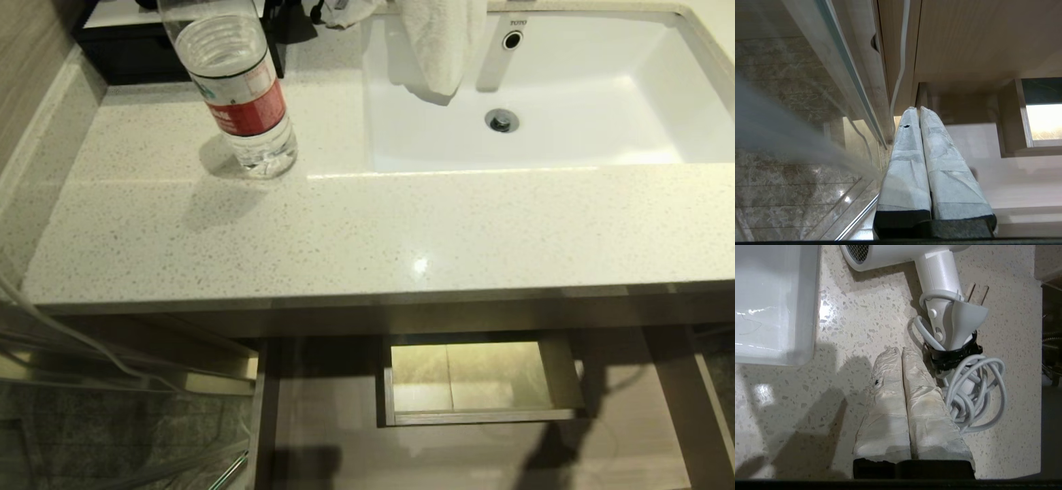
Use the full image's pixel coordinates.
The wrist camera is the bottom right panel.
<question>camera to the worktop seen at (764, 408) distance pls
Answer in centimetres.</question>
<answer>Approx. 15.9 cm.</answer>
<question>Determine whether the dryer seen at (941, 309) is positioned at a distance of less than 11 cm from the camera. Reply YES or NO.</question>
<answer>NO.</answer>
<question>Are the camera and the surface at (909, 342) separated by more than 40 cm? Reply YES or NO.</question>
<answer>NO.</answer>
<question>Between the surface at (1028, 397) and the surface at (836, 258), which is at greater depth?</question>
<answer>The surface at (1028, 397).</answer>
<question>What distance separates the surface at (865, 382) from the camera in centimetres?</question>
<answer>Approx. 20.1 cm.</answer>
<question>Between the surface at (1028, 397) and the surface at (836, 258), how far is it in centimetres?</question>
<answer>Approx. 29.7 cm.</answer>
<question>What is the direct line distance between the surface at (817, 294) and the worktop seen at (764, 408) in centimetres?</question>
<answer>Approx. 10.2 cm.</answer>
